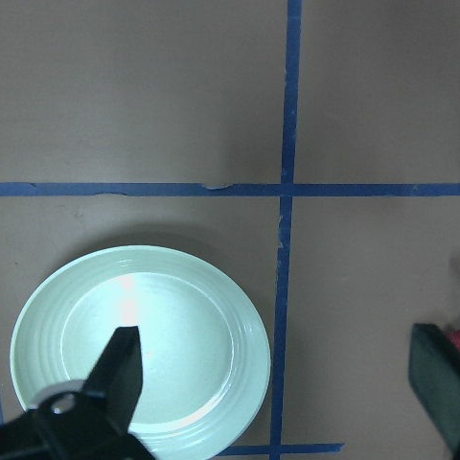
Query: Depth of the plate at [206, 358] from the viewer? Report lengths in centimeters. No need to be exact. Digits only.
Result: 37
Query: need to line the fingers up with the plate at [206, 358], which way, left or right?
Result: left
Query: wrist camera vertical offset from the gripper's centerline to the plate at [206, 358]
Report lengths in centimeters. No need to be exact.
Result: down: 11
